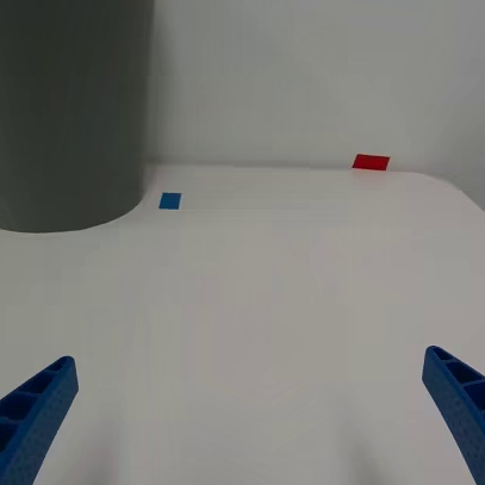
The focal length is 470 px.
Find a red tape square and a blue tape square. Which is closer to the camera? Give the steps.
Red tape square: pixel (370, 161), depth ≈ 58.8 cm
Blue tape square: pixel (169, 200), depth ≈ 46.2 cm
Compare the depths: 46.2 < 58.8
Closer to the camera: blue tape square
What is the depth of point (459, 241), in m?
0.434
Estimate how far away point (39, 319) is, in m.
0.294
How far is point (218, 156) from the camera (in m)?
0.560
